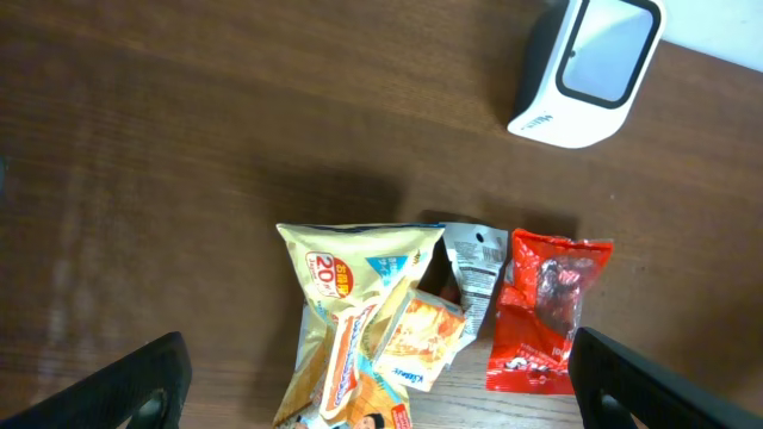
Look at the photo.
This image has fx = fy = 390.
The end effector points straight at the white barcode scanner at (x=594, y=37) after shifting 17.4 centimetres right and 6.5 centimetres up.
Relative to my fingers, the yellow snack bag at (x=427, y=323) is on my right.
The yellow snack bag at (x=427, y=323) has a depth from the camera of 30.7 centimetres.
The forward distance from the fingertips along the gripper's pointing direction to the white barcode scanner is 27.6 centimetres.
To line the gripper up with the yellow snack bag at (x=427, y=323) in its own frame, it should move 3.6 centimetres right and 14.0 centimetres down.
